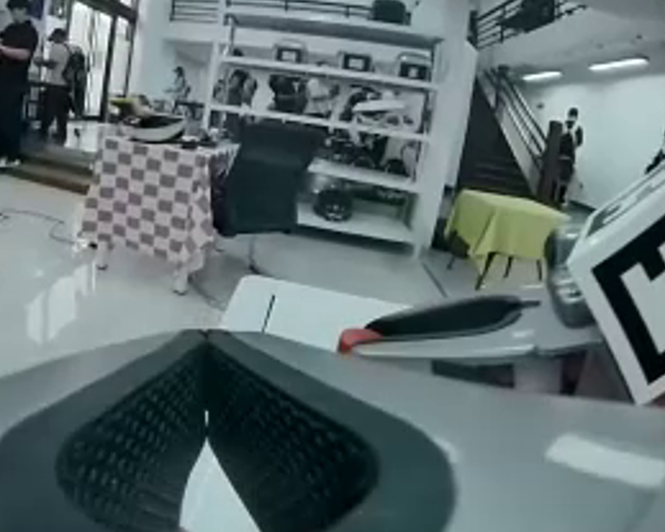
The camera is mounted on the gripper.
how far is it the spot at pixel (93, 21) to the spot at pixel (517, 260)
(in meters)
5.883 m
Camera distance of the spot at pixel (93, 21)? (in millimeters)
3846 mm
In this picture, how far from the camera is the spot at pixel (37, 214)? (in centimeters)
237.7 cm
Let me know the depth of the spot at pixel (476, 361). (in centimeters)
18.9 cm
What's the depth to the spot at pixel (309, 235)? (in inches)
139.5 in
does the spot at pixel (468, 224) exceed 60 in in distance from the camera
Yes
